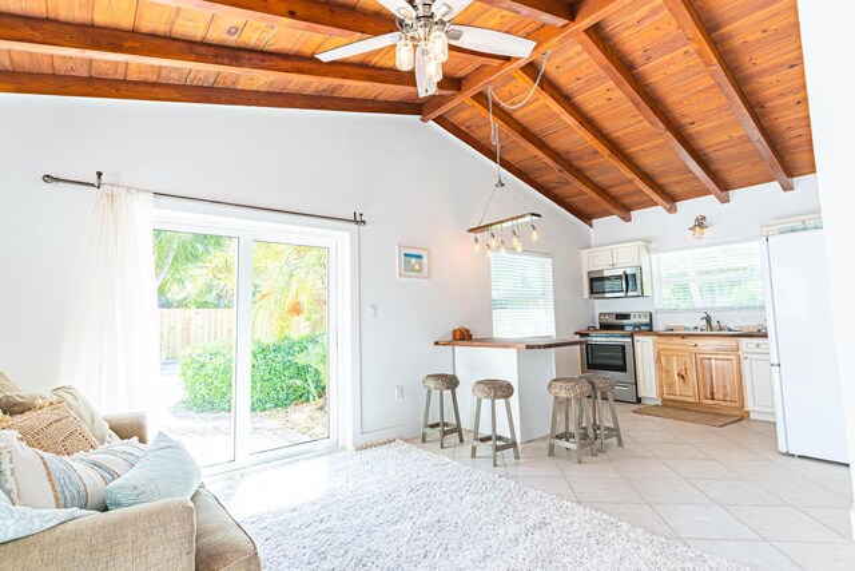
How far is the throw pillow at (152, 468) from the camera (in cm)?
147.1
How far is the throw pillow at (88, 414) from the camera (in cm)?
210.3
